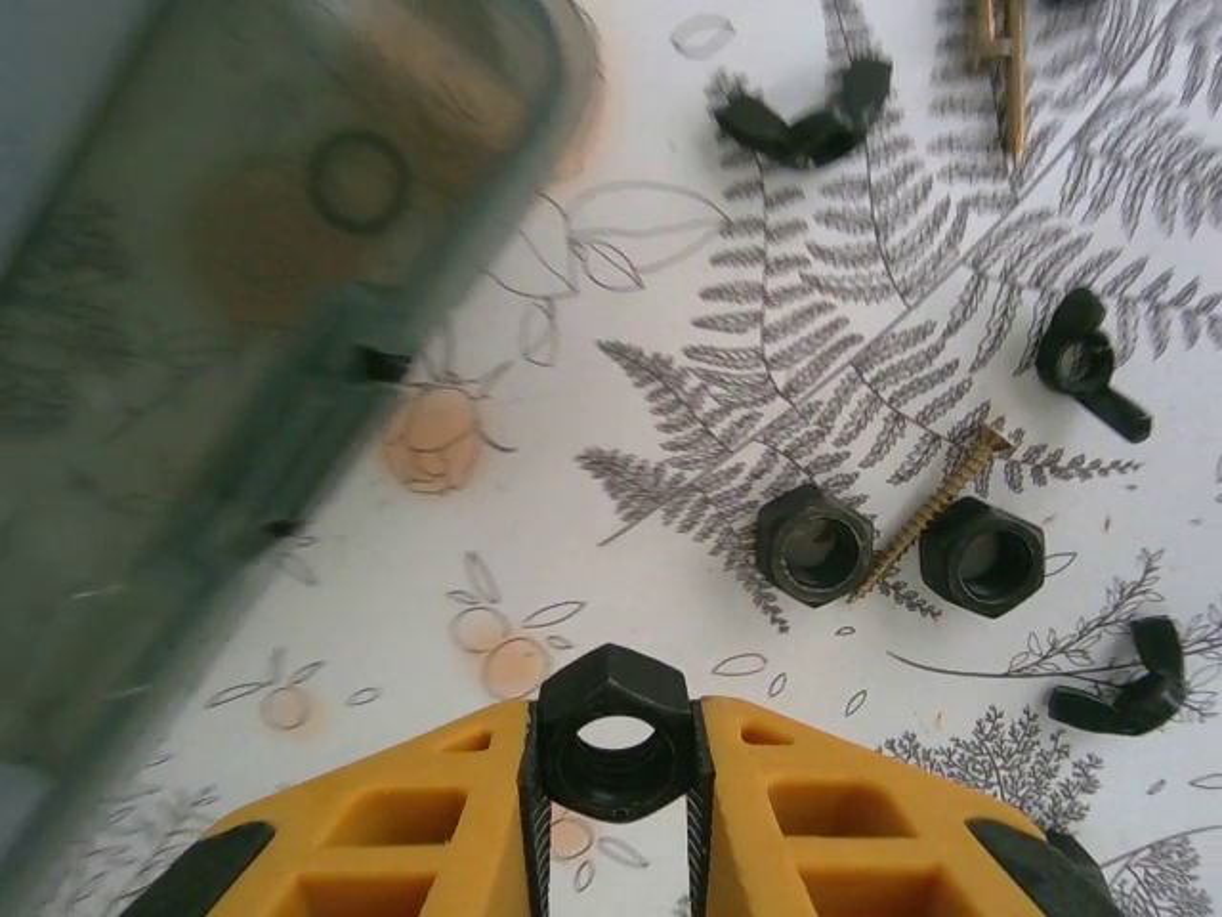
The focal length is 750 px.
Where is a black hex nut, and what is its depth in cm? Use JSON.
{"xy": [608, 784], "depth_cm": 9.4}
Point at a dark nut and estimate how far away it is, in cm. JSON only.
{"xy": [982, 554], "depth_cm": 13.2}
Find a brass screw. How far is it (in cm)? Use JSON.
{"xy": [990, 444], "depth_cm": 12.7}
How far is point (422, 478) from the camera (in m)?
0.130
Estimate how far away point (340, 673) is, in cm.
13.7
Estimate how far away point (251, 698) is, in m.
0.137
